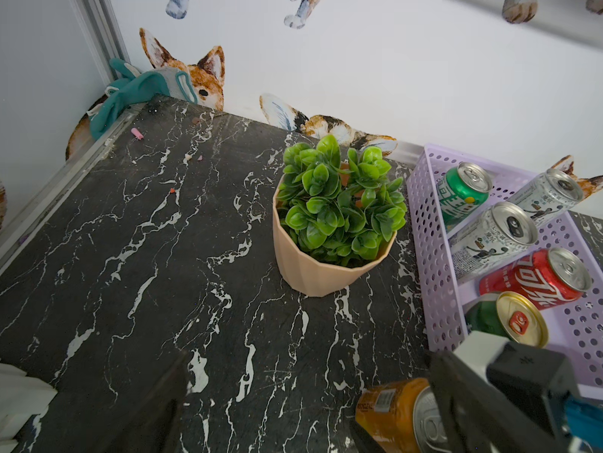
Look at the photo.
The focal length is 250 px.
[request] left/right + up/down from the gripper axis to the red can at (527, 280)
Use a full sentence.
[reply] To center the red can at (527, 280) on the tool axis, the gripper moves 27.5 cm to the right and 12.2 cm down.
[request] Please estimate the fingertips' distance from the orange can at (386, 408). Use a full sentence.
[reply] The gap between the jaw tips and the orange can at (386, 408) is about 17.1 cm.
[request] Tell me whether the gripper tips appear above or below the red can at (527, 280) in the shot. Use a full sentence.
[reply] The gripper tips appear below the red can at (527, 280) in the shot.
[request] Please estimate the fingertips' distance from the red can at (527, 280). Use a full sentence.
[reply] The gap between the jaw tips and the red can at (527, 280) is about 35.9 cm.
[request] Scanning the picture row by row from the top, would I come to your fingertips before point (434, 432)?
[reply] Yes.
